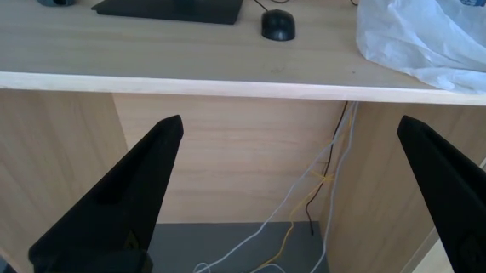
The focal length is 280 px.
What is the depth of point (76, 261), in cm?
6.3
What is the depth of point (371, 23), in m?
0.356
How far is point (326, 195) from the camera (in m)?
1.091
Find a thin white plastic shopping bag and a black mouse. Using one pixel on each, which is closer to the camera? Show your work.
Thin white plastic shopping bag: at (468, 48), depth ≈ 29.6 cm
Black mouse: at (277, 19), depth ≈ 40.2 cm
Compare the depths: 29.6 < 40.2
Closer: thin white plastic shopping bag
